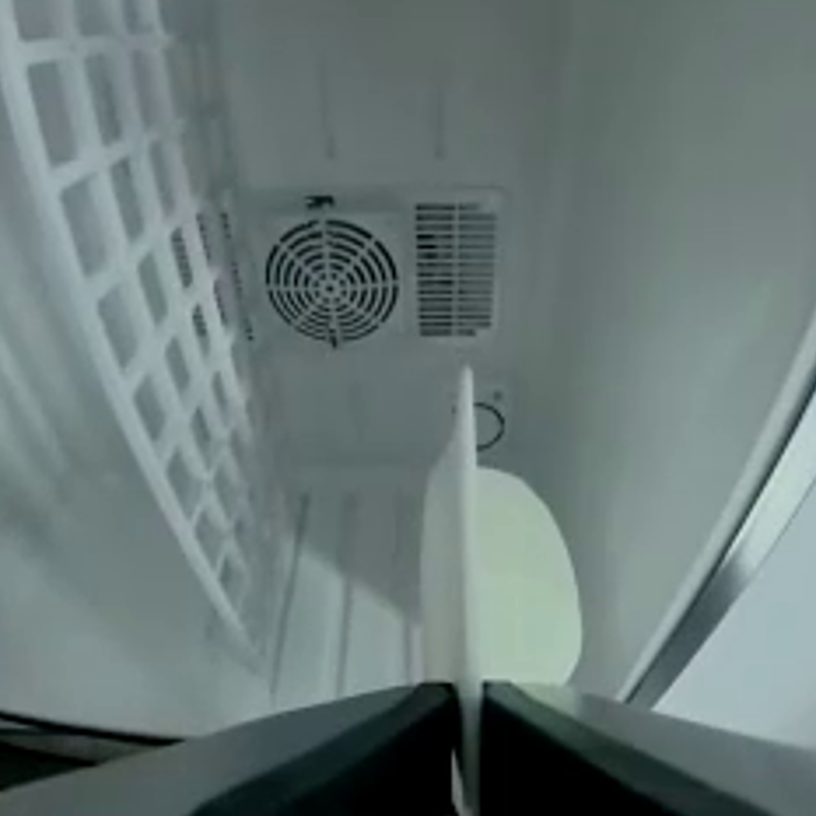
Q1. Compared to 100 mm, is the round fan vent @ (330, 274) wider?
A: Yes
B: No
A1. B: No

